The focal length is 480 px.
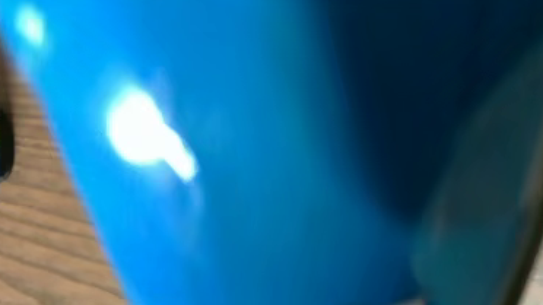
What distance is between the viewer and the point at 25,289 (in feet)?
0.981

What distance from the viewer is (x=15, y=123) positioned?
0.298 meters

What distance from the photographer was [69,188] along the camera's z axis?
284 mm

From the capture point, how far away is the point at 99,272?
276 mm

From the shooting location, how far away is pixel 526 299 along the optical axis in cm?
18.7

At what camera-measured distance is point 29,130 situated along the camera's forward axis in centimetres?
29.3

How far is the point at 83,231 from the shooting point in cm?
28.0

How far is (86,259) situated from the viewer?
28.0 cm
